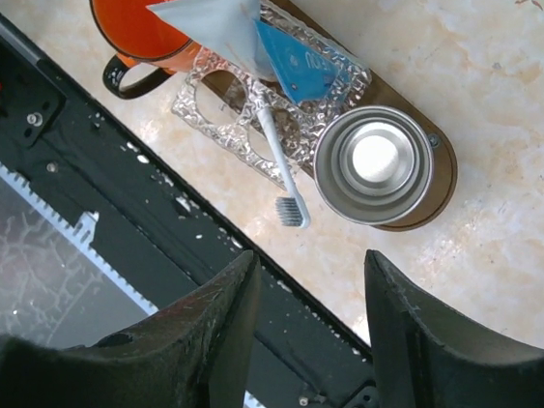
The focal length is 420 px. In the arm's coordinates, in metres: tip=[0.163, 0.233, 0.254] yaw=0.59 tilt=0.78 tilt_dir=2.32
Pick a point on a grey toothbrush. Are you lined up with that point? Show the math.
Grey toothbrush: at (293, 212)
Going straight down, the gripper lands at: (346, 211)
Offset right in the image ≈ -0.028 m
Offset up in the image ≈ 0.004 m
Image right, in the arm's axes = (cos(yaw), sin(yaw)) = (cos(0.59), sin(0.59)) = (0.831, 0.556)
Image up, in the arm's axes = (-sin(yaw), cos(yaw)) = (-0.556, 0.831)
Move = offset right * image right + offset up * image up = -0.028 * (0.831, 0.556) + 0.004 * (-0.556, 0.831) = (-0.025, -0.012) m
Goal = tip + move = (0.163, 0.233) + (-0.025, -0.012) = (0.138, 0.221) m
Distance to move = sqrt((-0.025)^2 + (-0.012)^2) = 0.028 m
Lined up (within 0.02 m)? 0.028 >= 0.02, so no
